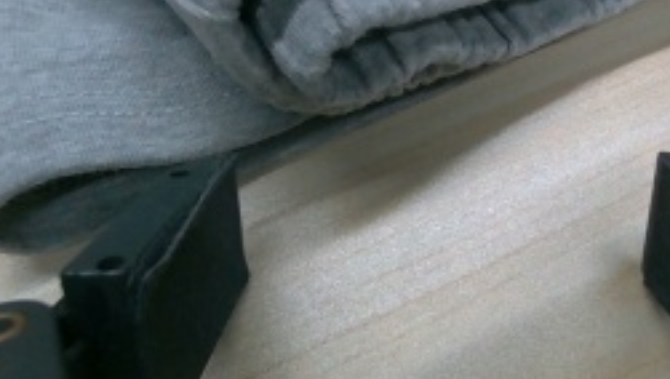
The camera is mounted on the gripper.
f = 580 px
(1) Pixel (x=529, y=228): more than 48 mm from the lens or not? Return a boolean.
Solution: True
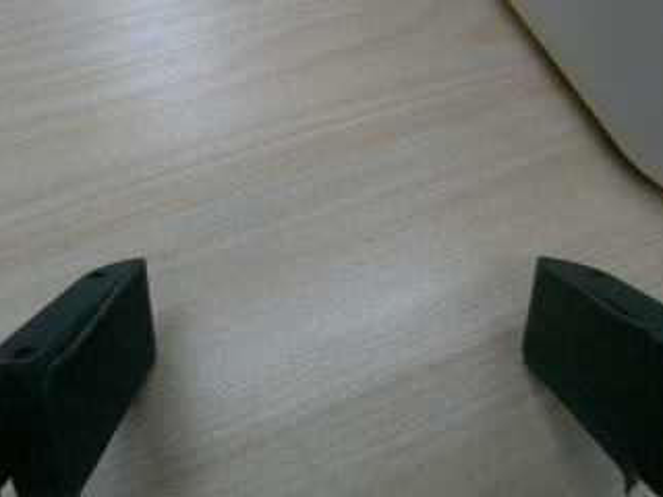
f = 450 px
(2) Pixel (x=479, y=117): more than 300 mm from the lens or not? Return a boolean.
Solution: False
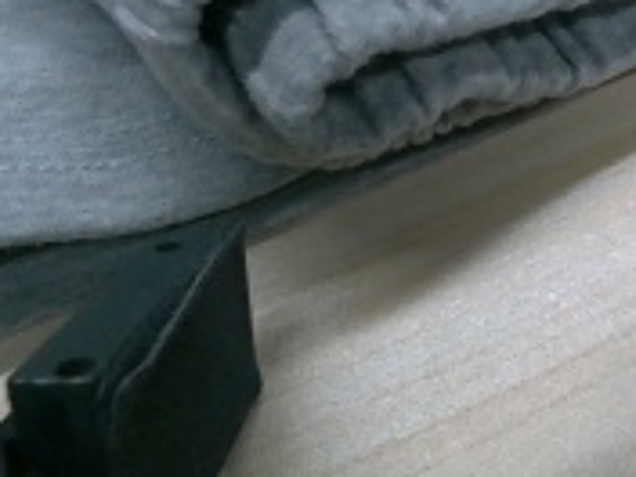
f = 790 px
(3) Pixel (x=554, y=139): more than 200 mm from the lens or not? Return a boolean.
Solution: False
